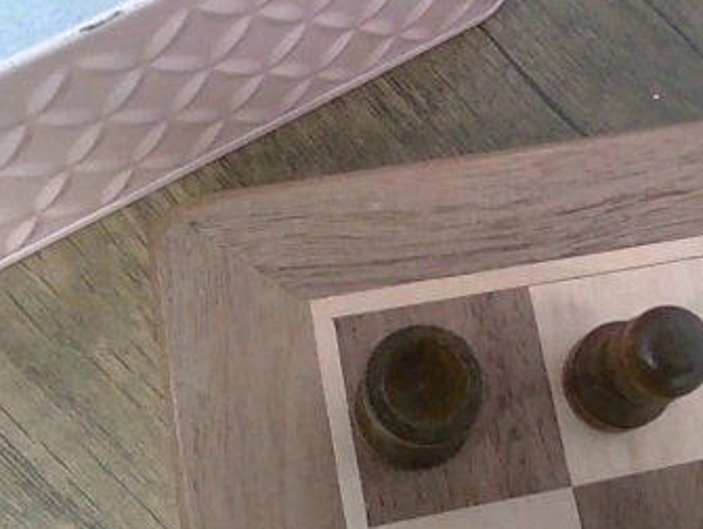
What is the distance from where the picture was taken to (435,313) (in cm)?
12.3

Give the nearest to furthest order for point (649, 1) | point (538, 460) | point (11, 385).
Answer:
1. point (538, 460)
2. point (11, 385)
3. point (649, 1)

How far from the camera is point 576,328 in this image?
4.79 inches

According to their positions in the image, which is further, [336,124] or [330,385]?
[336,124]

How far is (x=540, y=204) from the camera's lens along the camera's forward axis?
0.127 meters

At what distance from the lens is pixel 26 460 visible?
0.142 metres

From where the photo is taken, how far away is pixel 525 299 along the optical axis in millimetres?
123

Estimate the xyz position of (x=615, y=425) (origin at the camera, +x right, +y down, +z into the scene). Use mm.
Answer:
(38, 23, 113)

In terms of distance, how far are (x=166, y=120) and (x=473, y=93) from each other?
6.0cm

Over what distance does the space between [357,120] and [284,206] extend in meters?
0.039

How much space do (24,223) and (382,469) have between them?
0.073m

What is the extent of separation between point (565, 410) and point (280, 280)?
0.047 meters

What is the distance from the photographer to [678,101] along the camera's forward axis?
0.161 m

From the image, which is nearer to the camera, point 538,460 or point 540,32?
point 538,460

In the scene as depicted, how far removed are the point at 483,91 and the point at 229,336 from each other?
7.4 cm

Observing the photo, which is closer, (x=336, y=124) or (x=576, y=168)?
(x=576, y=168)

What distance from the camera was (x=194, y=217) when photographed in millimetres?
127

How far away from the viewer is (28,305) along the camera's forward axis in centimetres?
14.9

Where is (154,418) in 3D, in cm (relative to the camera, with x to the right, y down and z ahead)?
(-3.3, 2.6, 14.3)

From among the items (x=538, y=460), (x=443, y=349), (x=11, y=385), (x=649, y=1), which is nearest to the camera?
(x=443, y=349)

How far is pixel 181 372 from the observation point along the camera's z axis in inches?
4.75

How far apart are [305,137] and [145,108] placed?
36mm

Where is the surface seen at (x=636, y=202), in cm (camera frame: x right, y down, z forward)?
(4.6, -1.0, 12.7)
